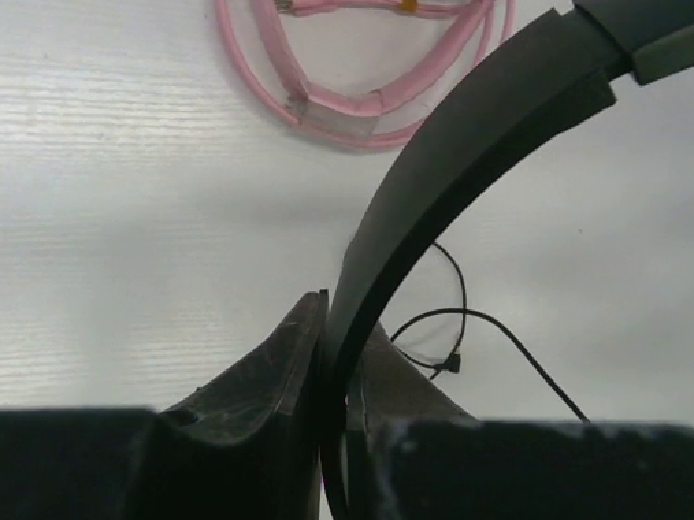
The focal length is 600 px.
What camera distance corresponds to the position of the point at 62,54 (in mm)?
324

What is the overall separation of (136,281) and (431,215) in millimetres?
309

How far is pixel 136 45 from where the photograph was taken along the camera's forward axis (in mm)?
336

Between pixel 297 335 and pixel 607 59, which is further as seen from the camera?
pixel 297 335

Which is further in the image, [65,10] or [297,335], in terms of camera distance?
[65,10]

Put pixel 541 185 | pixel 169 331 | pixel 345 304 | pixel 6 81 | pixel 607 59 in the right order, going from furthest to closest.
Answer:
pixel 541 185, pixel 169 331, pixel 6 81, pixel 345 304, pixel 607 59

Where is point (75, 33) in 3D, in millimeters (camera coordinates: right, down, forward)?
(-150, -125, 325)

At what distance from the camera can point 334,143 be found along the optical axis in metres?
0.38

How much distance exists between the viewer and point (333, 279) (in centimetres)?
39.4

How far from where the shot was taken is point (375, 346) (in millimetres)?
105

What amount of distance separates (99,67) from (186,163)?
70mm

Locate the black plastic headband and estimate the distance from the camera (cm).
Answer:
(486, 110), 7.4 cm

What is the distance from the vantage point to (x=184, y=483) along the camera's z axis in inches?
1.57

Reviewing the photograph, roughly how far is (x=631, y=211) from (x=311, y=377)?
446 millimetres

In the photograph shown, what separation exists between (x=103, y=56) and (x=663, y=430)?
1.173 feet

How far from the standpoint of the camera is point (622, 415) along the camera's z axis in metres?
0.50

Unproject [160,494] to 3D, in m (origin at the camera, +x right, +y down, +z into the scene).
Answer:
(-0.011, 0.014, 0.036)

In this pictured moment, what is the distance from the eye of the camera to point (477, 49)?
40.4 cm
